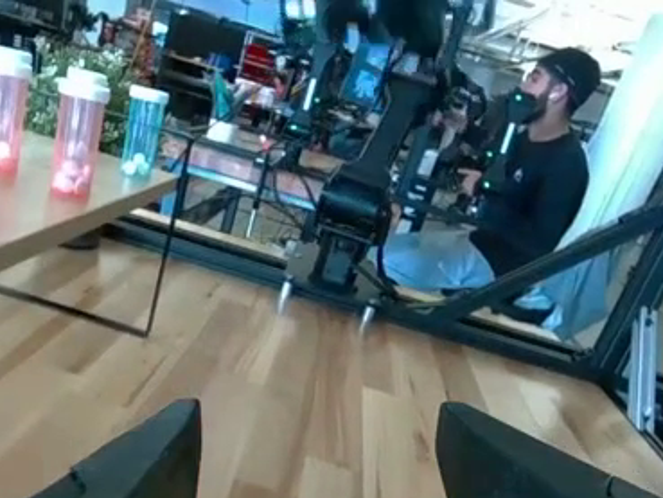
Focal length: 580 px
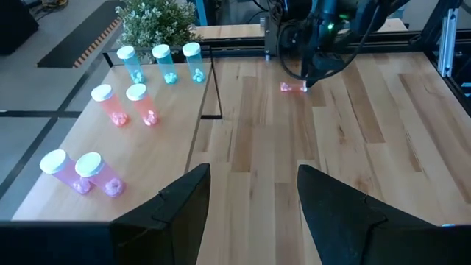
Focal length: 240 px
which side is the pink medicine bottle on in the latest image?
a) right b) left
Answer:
b)
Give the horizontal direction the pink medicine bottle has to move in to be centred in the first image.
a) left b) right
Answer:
b)
